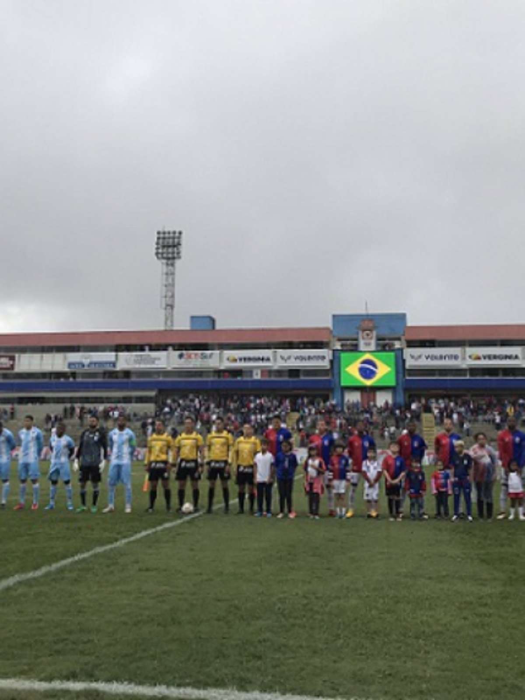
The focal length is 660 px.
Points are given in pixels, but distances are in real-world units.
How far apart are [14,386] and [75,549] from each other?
187 ft

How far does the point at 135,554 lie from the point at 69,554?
862 millimetres

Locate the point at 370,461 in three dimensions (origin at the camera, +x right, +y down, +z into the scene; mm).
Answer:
(2236, 2318, 13648)

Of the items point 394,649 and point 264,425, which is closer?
point 394,649

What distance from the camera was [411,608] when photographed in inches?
239

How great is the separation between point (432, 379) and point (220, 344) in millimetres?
19492

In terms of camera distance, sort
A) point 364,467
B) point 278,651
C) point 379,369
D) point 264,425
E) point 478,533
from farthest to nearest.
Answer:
point 379,369 → point 264,425 → point 364,467 → point 478,533 → point 278,651

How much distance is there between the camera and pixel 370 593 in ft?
21.8

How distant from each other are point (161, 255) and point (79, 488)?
5469cm

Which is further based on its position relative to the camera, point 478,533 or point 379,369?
point 379,369

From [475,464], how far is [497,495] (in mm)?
5946

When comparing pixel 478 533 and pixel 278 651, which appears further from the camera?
pixel 478 533

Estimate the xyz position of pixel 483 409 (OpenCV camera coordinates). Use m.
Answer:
(15.64, 4.19, 46.53)

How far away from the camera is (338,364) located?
186 feet

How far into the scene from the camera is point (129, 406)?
59375 mm

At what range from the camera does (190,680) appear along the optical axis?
433cm

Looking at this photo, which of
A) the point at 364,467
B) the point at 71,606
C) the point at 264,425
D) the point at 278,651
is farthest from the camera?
the point at 264,425

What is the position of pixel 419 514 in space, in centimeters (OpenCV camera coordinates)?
(313, 328, 1315)

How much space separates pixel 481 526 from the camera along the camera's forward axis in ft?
39.4

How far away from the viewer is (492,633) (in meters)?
5.34

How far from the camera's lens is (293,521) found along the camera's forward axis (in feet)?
40.7

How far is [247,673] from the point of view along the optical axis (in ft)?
14.6

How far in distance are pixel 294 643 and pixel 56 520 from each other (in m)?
8.25
